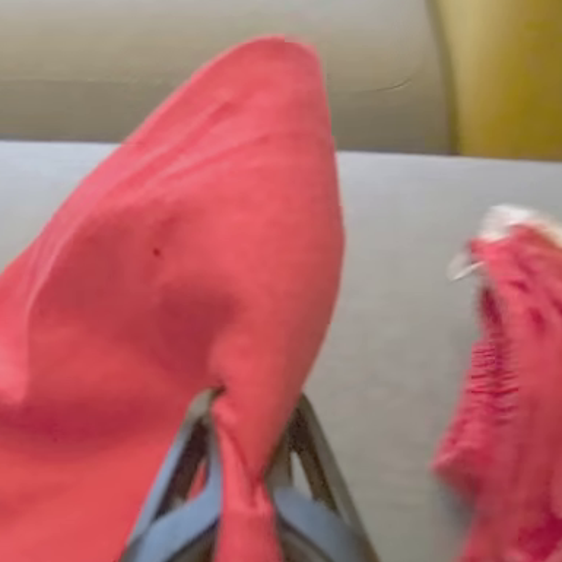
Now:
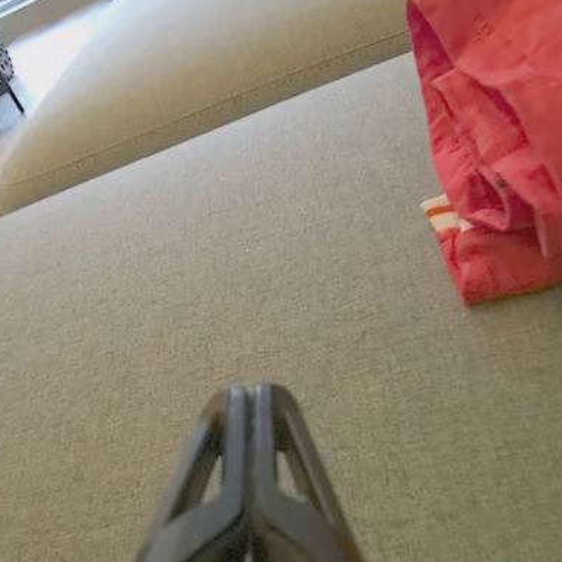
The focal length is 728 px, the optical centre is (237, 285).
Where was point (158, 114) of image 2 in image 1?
out of view
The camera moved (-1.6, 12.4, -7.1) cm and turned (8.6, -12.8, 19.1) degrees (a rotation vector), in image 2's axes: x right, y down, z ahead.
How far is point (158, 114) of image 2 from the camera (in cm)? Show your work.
In image 1: out of view, so can't triangulate
Depth by eye ~ 68.2 cm
